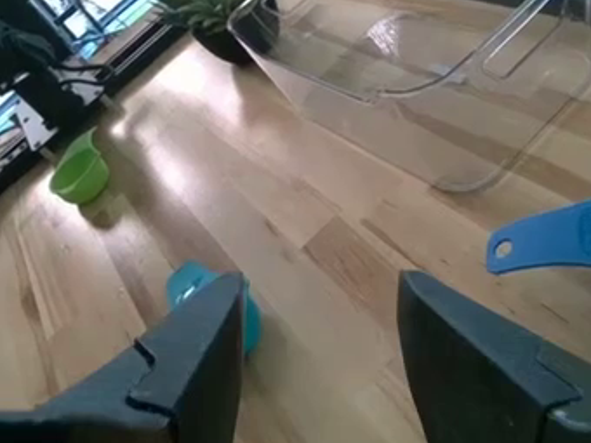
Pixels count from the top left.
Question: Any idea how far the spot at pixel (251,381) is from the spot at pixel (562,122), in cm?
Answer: About 27.4 centimeters apart.

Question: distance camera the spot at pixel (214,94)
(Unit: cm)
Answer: About 63.2 centimeters from the camera.

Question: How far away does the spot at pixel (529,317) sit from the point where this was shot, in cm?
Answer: Somewhere near 31.7 centimeters.

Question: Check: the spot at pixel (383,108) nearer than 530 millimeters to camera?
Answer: Yes

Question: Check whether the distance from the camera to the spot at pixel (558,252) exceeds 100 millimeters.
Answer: Yes

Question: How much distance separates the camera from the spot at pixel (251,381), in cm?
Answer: Close to 37.8 centimeters.

